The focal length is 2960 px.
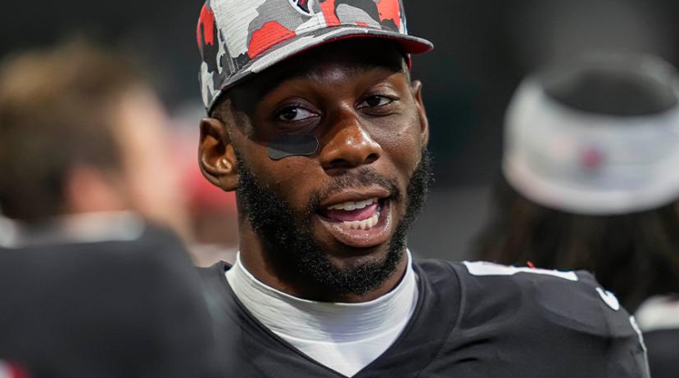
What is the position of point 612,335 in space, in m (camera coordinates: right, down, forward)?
(0.53, 0.29, 5.77)

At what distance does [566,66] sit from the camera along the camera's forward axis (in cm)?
883

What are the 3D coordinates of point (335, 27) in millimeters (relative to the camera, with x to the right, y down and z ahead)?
(-8, -297, 5431)

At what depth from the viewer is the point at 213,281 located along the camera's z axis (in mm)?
5876

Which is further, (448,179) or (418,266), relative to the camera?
(448,179)

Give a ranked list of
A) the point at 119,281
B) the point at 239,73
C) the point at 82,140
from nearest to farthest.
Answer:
the point at 119,281
the point at 239,73
the point at 82,140

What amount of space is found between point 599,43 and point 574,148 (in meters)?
17.2

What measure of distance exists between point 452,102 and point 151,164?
15696 mm

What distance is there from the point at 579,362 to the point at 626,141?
8.31 feet

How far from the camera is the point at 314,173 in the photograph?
552 cm

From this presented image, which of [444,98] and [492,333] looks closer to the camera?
[492,333]

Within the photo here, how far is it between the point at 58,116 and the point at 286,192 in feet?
10.6

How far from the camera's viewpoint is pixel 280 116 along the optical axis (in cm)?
555

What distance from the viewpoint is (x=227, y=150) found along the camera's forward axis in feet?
19.0

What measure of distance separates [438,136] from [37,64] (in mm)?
14888

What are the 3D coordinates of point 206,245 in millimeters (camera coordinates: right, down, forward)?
(-606, 256, 13543)

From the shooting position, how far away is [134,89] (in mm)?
9192

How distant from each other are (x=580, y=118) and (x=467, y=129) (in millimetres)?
16081

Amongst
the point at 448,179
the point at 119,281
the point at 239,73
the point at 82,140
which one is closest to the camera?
the point at 119,281

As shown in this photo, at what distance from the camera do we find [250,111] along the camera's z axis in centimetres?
562

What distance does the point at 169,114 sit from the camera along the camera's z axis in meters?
19.7

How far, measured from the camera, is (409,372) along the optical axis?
18.3 feet

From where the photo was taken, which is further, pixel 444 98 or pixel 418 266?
pixel 444 98
